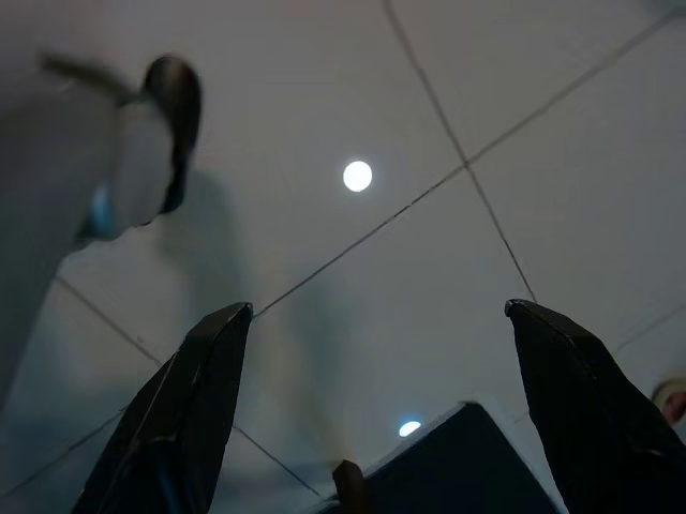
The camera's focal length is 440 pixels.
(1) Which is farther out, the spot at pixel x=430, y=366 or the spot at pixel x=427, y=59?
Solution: The spot at pixel x=430, y=366.
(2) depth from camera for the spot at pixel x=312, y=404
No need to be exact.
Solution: 85 centimetres.
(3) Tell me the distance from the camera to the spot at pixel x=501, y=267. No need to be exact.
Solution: 85 centimetres.
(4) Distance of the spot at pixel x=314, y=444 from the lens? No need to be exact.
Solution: 88 centimetres.
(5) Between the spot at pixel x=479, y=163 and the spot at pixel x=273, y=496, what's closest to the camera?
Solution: The spot at pixel x=479, y=163.
